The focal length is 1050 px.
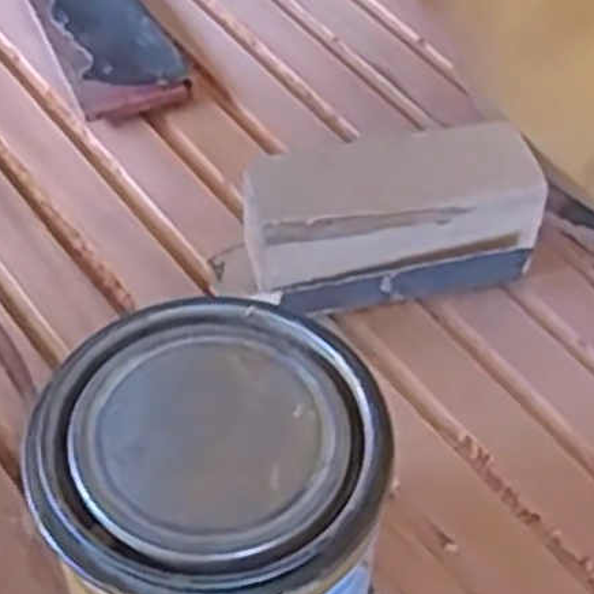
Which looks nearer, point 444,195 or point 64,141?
point 444,195

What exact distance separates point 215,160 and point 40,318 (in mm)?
105

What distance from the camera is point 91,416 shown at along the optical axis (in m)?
0.244

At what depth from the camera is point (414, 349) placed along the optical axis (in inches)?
15.39

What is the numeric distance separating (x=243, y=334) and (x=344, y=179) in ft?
0.440

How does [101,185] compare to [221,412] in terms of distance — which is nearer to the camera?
[221,412]

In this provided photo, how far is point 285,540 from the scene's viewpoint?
22.5 cm

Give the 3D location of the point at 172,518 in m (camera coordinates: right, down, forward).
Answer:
(-0.027, 0.048, 0.228)

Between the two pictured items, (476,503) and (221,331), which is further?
(476,503)

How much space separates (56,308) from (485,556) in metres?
0.185

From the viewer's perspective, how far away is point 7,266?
16.26 inches

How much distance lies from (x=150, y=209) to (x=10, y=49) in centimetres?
12.0

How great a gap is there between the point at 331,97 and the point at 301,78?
0.018 metres

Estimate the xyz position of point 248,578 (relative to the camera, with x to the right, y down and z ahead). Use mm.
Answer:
(-10, 60, 221)

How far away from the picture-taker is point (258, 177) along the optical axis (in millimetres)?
382

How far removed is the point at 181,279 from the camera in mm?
411

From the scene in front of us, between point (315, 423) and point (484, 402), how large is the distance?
0.149 m

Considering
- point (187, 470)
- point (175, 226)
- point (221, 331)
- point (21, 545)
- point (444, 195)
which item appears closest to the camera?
point (187, 470)

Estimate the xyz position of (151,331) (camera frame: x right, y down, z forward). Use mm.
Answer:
(-35, 9, 258)

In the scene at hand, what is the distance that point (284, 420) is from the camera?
0.800 feet

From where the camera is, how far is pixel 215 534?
0.225 meters

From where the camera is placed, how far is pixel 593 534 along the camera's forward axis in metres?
0.344

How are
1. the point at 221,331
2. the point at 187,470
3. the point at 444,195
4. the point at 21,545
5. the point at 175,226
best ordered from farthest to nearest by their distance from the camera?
1. the point at 175,226
2. the point at 444,195
3. the point at 21,545
4. the point at 221,331
5. the point at 187,470
